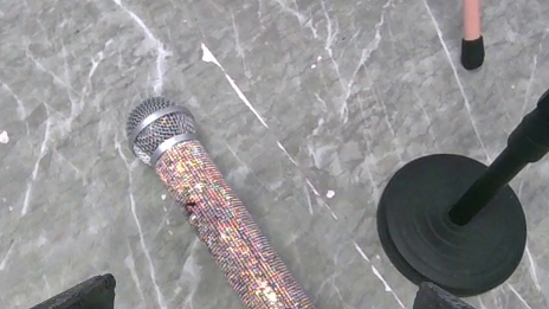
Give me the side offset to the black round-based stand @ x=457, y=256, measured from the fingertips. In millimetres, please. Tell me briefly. Roughly 131 millimeters to the right.
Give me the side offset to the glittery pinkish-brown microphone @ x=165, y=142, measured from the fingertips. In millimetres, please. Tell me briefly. Roughly 79 millimeters to the left.
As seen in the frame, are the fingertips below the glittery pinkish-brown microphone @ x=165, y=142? Yes.
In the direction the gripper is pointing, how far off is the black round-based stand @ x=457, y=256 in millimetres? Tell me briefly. 140 millimeters along the approach axis.
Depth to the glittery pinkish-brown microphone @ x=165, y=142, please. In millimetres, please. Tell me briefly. The depth is 358 millimeters.
